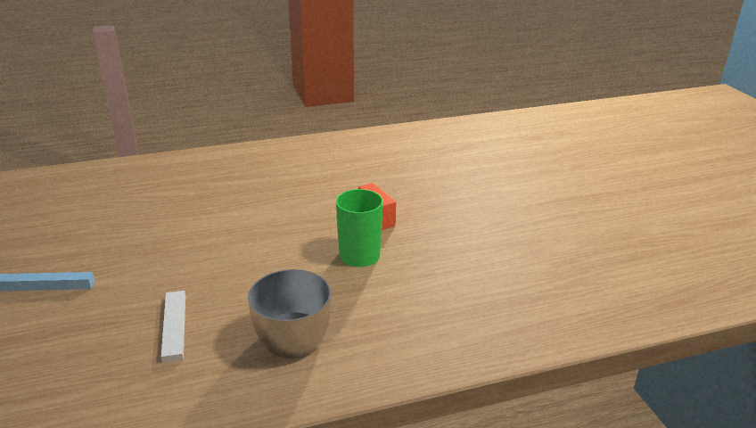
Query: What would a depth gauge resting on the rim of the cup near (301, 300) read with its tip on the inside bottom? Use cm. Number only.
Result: 4.5
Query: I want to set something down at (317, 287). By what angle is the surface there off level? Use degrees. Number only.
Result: 88
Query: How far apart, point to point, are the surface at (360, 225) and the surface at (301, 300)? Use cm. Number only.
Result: 10.2
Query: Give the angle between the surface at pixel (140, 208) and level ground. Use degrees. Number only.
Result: 0
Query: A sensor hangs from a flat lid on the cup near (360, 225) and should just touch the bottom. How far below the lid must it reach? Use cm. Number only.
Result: 6.1
